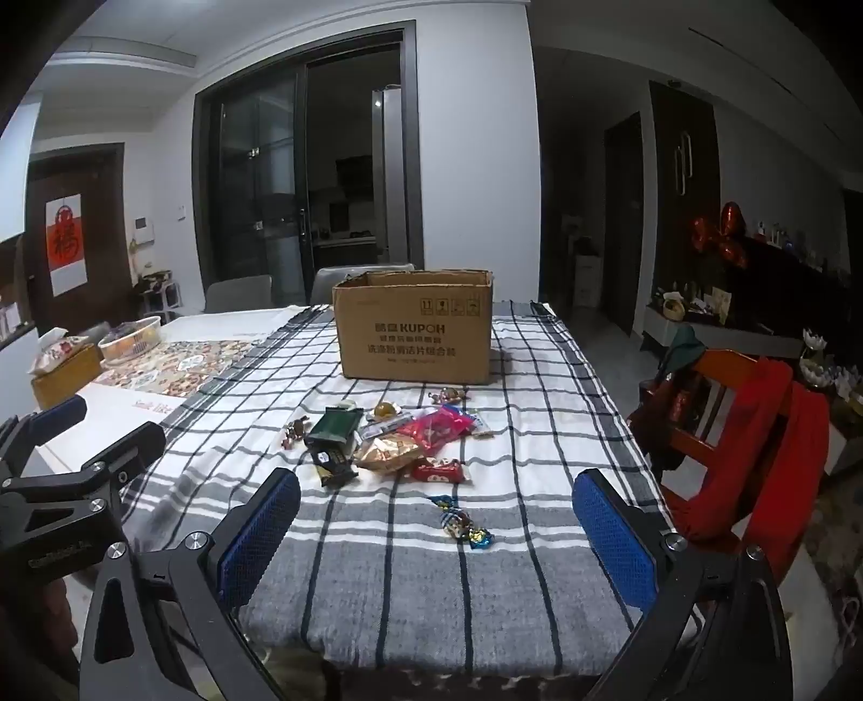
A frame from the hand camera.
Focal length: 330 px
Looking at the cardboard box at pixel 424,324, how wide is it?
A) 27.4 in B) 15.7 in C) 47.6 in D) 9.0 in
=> D
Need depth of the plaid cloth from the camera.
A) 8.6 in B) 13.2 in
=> A
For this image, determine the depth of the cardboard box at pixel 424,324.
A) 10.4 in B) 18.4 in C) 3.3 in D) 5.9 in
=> B
